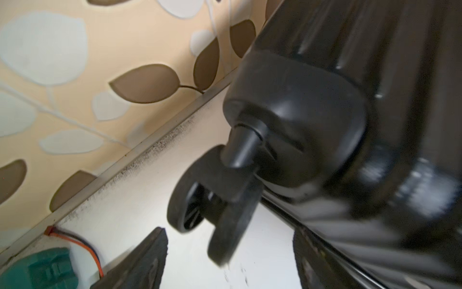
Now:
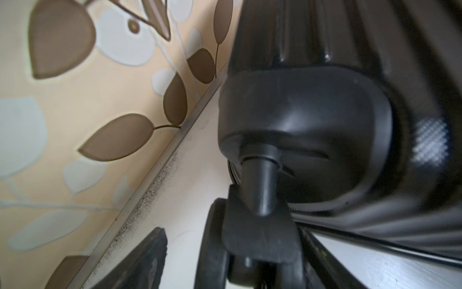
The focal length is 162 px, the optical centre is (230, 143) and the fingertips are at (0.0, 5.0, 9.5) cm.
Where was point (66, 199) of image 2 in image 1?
[90, 123]
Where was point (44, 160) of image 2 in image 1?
[79, 82]
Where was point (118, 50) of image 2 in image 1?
out of view
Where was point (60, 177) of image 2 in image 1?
[89, 102]
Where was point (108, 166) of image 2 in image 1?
[130, 106]
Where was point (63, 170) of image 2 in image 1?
[93, 97]
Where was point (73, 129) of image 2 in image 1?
[109, 61]
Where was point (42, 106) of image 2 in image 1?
[89, 31]
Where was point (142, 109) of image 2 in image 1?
[174, 64]
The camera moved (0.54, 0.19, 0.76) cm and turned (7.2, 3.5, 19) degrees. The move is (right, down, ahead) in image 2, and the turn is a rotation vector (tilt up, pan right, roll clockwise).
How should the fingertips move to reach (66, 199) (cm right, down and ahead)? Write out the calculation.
In image 1: (90, 123)
Lens distortion: small
Corrected for the turn = (90, 123) rotated by (-7.2, -3.5, -19) degrees = (75, 194)
Parallax in x = 75 - 66 = 9 px, too small to triangulate
Depth by eye ≈ 22.6 cm
Right of the camera ≈ -23.0 cm
Down from the camera ≈ 7.4 cm
From the fingertips = (right, down, depth) - fingertips = (-23.0, 7.4, 22.6) - (0.0, 5.0, 9.5) = (-23.0, 2.4, 13.1) cm
Between the fingers? no
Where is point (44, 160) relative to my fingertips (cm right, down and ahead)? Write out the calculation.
In image 1: (79, 82)
Lens distortion: small, but non-square pixels can throw off triangulation
Depth by eye ≈ 19.1 cm
Right of the camera ≈ -22.1 cm
Down from the camera ≈ 1.9 cm
From the fingertips = (right, down, depth) - fingertips = (-22.1, 1.9, 19.1) - (0.0, 5.0, 9.5) = (-22.1, -3.1, 9.6) cm
Between the fingers? no
